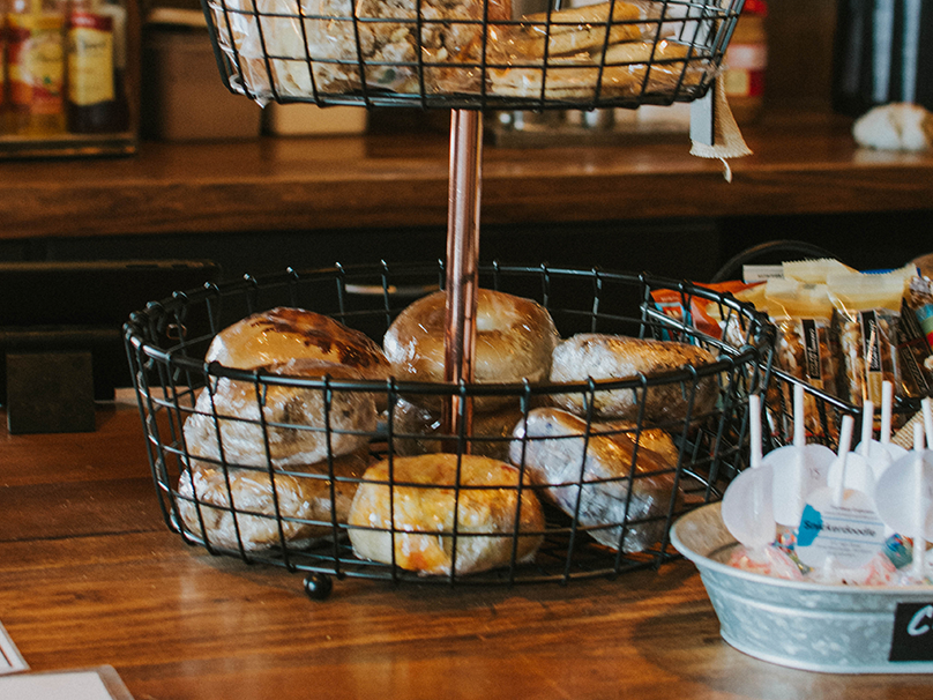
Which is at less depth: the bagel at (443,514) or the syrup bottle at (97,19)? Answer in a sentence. I'd say the bagel.
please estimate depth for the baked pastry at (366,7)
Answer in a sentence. The depth is 1.3 m.
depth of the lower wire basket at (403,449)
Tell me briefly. 1.4 m.
